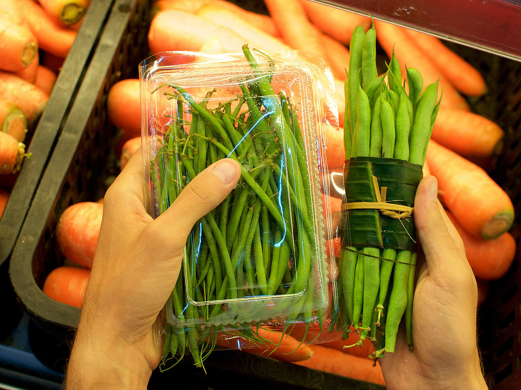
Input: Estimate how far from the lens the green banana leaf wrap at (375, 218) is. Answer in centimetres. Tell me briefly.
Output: Looks like 32.1 cm.
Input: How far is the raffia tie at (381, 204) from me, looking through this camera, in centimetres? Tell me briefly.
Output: Looks like 32.2 cm.
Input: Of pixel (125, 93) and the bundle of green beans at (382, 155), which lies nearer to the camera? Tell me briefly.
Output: Looks like the bundle of green beans at (382, 155).
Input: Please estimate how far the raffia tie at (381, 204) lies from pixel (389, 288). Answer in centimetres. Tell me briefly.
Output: Best guess: 4.8 cm.
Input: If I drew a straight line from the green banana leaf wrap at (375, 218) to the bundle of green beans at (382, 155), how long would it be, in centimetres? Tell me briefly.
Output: About 3.9 cm.
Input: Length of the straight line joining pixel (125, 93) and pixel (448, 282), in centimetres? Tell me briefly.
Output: approx 28.4 cm
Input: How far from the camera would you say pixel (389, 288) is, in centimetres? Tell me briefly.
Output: About 32.4 cm from the camera.
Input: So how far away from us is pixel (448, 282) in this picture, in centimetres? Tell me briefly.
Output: 31.9 cm from the camera.
